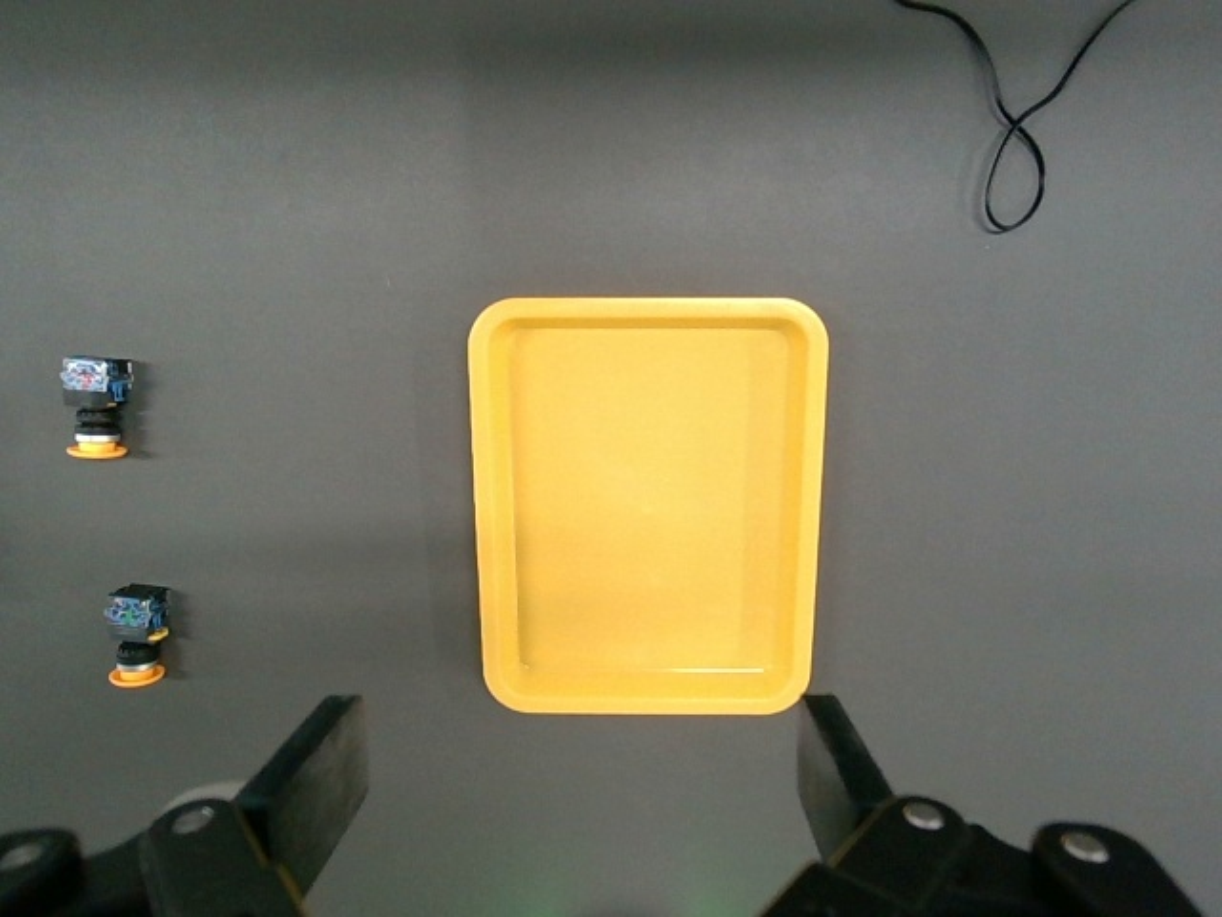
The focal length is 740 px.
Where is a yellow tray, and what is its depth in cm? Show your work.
Pixel: (646, 430)
Edges: (648, 298), (648, 711)
Size in the image = 711 − 298 = 413 px
True size ≈ 33.4 cm
Depth = focal length × true size ÷ size in the image = 740 × 33.4 ÷ 413 = 59.8 cm
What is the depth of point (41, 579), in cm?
62.5
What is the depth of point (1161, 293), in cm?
55.4
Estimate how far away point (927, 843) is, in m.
0.099
